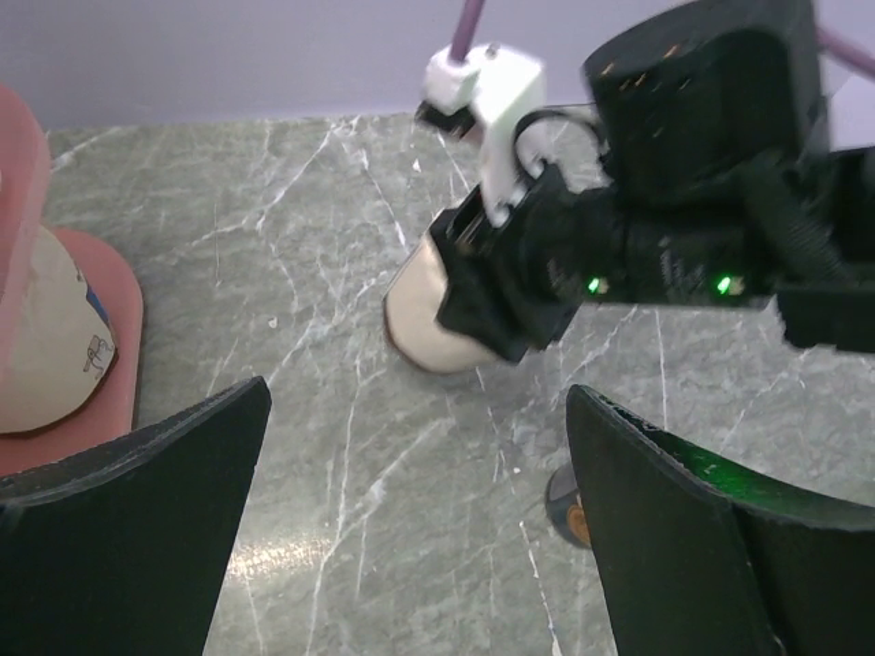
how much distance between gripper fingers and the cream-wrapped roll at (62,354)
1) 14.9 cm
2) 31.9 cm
2)

